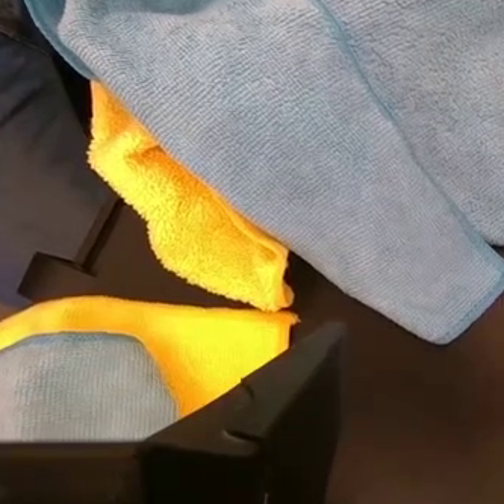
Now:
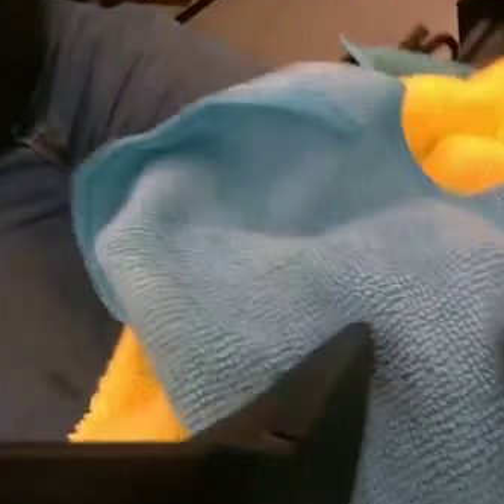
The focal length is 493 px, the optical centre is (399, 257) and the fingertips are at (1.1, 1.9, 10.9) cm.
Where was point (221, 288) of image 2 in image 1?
[141, 50]
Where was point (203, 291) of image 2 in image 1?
[132, 54]
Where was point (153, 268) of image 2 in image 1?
[98, 45]
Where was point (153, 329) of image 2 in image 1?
[110, 80]
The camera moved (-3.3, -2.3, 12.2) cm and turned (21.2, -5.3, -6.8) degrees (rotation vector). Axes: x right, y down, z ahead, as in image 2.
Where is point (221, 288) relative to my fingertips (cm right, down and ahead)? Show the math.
Same point in image 1: (141, 50)
Lens distortion: small
With the camera's turn undone = (141, 50) rotated by (-21.2, 5.3, 6.8) degrees = (228, 225)
Parallax in y = 225 - 288 = -63 px
Pixels from centre = 225 - 257 = -32 px
Depth = (focal length * move down - pixels from centre * move ahead) / parallax = (493 * (-2.3) - (-32) * 12.2) / (-63) = (-1133.9 - (-390.4)) / (-63) = -743.5 / (-63) = 11.8 cm
Right of the camera = (x - centre x) * depth / focal length = (221 - 399) * 11.8 / 493 = -4.3 cm
Down from the camera = (y - centre y) * depth / focal length = (288 - 257) * 11.8 / 493 = 0.7 cm
From the fingertips = (right, down, depth) - fingertips = (-4.3, 0.7, 11.8) - (1.1, 1.9, 10.9) = (-5.4, -1.2, 0.9) cm
Between the fingers? no
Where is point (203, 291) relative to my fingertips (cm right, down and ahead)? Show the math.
Same point in image 1: (132, 54)
Lens distortion: small
With the camera's turn undone = (132, 54) rotated by (-21.2, 5.3, 6.8) degrees = (220, 227)
Parallax in y = 227 - 291 = -64 px
Pixels from centre = 227 - 257 = -30 px
Depth = (focal length * move down - pixels from centre * move ahead) / parallax = (493 * (-2.3) - (-30) * 12.2) / (-64) = (-1133.9 - (-366)) / (-64) = -767.9 / (-64) = 12.0 cm
Right of the camera = (x - centre x) * depth / focal length = (203 - 399) * 12.0 / 493 = -4.8 cm
Down from the camera = (y - centre y) * depth / focal length = (291 - 257) * 12.0 / 493 = 0.8 cm
From the fingertips = (right, down, depth) - fingertips = (-4.8, 0.8, 12.0) - (1.1, 1.9, 10.9) = (-5.9, -1.1, 1.1) cm
Between the fingers? no
